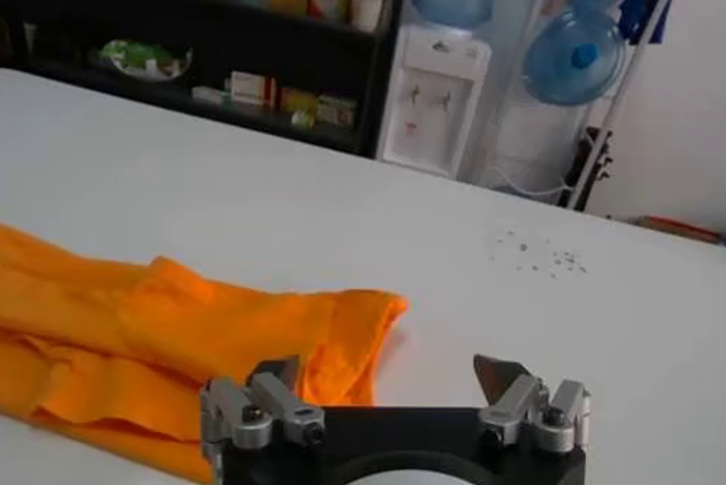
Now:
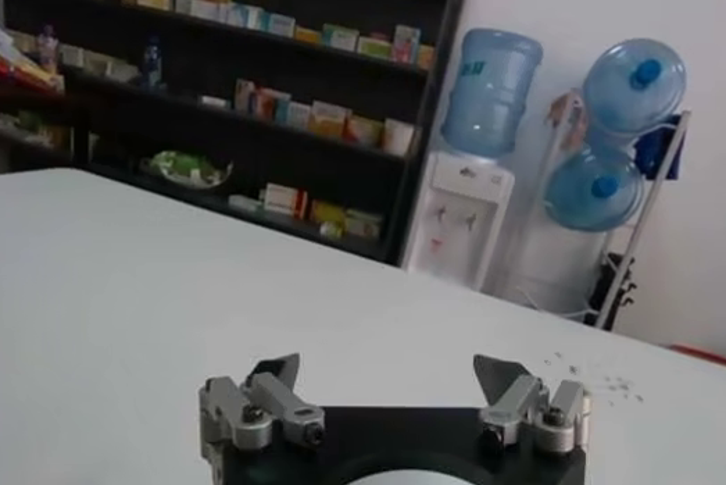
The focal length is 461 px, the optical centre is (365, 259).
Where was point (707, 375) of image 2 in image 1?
[654, 244]
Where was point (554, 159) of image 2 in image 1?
[533, 26]
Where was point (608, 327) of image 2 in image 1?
[582, 203]
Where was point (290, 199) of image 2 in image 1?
[258, 88]
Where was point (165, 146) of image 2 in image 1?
[114, 34]
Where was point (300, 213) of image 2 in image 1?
[270, 102]
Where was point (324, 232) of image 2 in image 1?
[295, 122]
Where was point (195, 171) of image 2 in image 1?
[150, 62]
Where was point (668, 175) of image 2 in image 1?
[652, 39]
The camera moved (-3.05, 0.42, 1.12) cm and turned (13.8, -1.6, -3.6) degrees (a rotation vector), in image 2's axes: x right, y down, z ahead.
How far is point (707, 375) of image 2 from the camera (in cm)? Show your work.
In image 1: (654, 244)
Lens distortion: small
With the camera's turn undone = (654, 244) rotated by (-13.8, 1.6, 3.6) degrees = (677, 377)
Parallax in x = 677 - 707 = -30 px
Pixels from centre = 677 - 365 = 312 px
Depth = (focal length · move right - pixels from centre · move ahead) / parallax = (461 · (-3.05) - 312 · 1.12) / (-30) = (-1406.05 - 349.44) / (-30) = -1755.49 / (-30) = 58.5 cm
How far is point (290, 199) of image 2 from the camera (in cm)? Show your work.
In image 1: (258, 88)
Lens distortion: small
With the camera's turn undone = (258, 88) rotated by (-13.8, 1.6, 3.6) degrees = (284, 201)
Parallax in x = 284 - 290 = -6 px, too small to triangulate
Depth ≈ 196.0 cm
